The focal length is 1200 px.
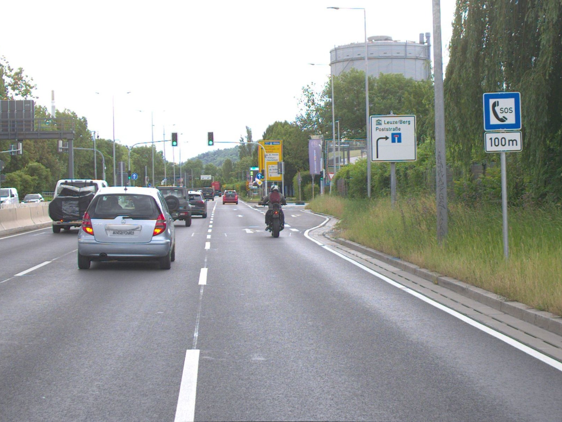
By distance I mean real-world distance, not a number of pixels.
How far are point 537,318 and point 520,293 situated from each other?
6.18 ft

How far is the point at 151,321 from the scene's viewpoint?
557 inches

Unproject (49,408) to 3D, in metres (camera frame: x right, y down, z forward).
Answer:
(-1.65, 1.39, 8.55)

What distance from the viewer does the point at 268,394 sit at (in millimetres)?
9117

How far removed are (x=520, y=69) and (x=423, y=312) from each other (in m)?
14.9

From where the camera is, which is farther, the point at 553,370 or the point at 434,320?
the point at 434,320

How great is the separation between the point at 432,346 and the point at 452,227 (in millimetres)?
11059

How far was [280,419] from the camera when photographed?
8.21 m

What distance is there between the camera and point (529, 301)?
14.8 meters

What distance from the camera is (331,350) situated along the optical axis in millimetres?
11621

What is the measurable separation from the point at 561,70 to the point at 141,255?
9.31 meters

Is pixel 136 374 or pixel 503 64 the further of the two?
pixel 503 64

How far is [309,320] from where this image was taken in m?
14.3

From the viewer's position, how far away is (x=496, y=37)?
2771 centimetres

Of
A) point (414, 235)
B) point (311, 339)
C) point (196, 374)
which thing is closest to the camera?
point (196, 374)

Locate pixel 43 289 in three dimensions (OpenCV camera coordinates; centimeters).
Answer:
(-362, 119, 1832)

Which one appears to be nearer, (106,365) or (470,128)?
(106,365)

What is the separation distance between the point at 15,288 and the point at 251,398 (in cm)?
1046

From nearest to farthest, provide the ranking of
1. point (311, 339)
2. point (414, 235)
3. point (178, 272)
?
point (311, 339)
point (178, 272)
point (414, 235)

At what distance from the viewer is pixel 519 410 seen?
8534 mm

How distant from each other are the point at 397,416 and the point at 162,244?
13889mm

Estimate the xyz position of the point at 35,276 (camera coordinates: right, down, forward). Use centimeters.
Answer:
(-424, 113, 2075)

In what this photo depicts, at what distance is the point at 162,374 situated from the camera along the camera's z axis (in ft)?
33.3
